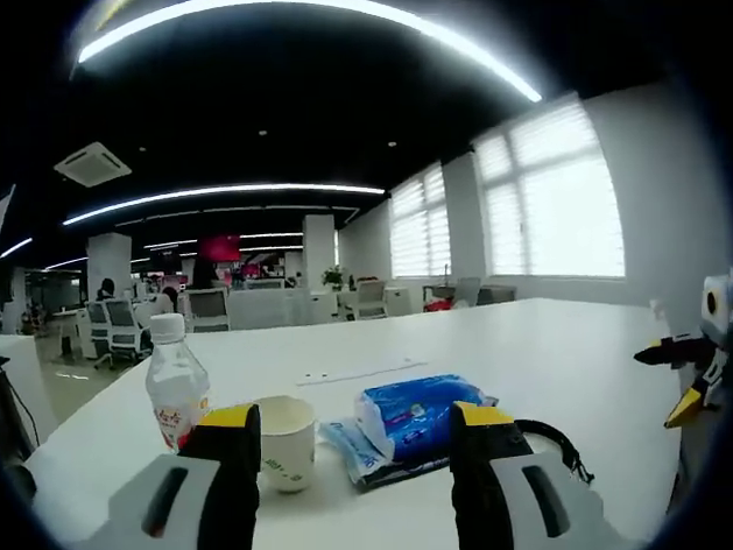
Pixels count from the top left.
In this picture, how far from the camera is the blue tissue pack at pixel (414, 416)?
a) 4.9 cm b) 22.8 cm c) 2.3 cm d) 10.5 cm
b
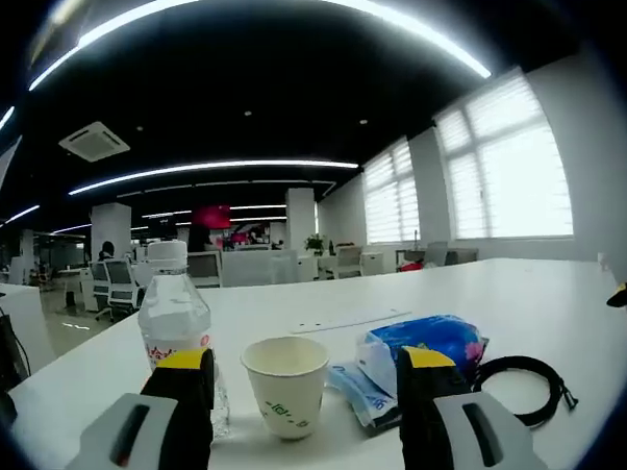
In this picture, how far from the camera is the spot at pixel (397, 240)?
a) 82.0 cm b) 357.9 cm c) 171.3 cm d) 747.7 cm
b
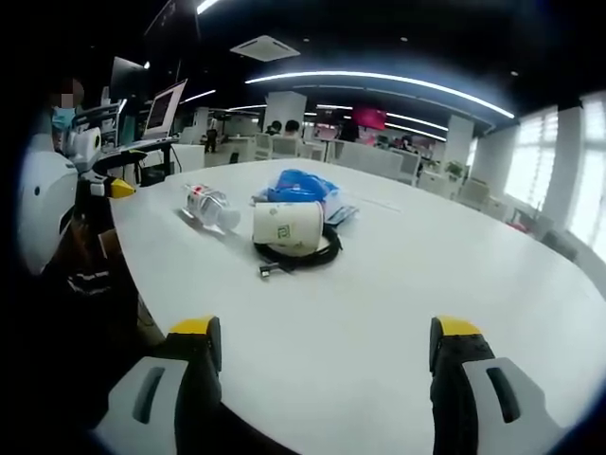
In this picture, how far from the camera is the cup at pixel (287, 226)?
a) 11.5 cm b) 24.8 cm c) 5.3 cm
b
